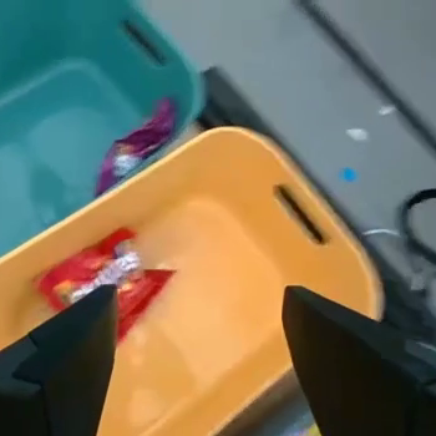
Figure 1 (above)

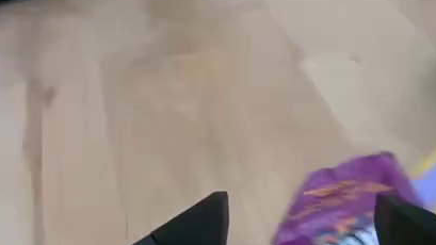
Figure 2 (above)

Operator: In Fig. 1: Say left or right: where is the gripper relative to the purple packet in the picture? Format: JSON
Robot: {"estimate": "right"}
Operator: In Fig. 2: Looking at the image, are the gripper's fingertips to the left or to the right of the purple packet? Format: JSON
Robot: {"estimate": "left"}
